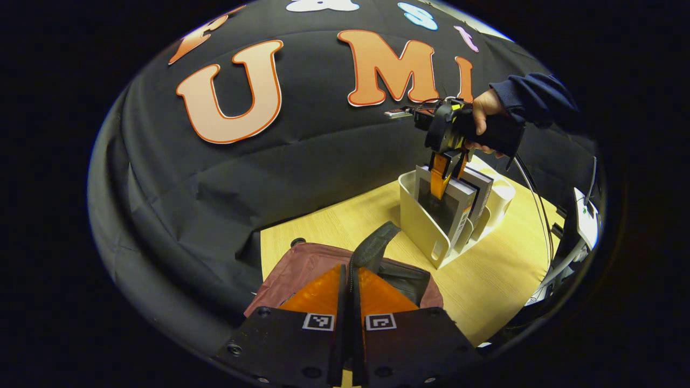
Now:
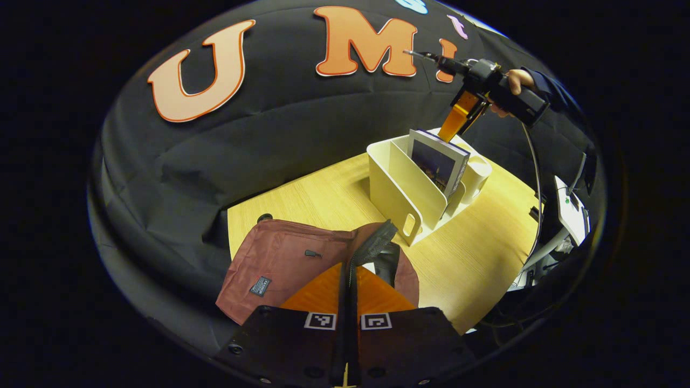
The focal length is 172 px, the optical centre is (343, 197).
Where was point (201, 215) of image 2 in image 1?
[235, 234]
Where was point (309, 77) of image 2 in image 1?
[342, 107]
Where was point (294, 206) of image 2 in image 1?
[327, 232]
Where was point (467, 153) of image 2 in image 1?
[490, 179]
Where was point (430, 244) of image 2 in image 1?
[456, 266]
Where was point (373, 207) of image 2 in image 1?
[403, 234]
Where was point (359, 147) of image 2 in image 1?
[390, 176]
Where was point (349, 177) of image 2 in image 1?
[379, 205]
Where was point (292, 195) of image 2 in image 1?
[325, 221]
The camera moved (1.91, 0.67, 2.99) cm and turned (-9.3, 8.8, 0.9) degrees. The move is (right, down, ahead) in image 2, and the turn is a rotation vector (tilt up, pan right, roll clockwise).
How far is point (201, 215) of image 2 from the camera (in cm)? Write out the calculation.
In image 1: (235, 234)
Lens distortion: too large to triangulate
Depth by eye: about 44.5 cm
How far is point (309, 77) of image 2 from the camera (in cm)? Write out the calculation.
In image 1: (342, 107)
Lens distortion: too large to triangulate
Depth by eye: about 33.2 cm
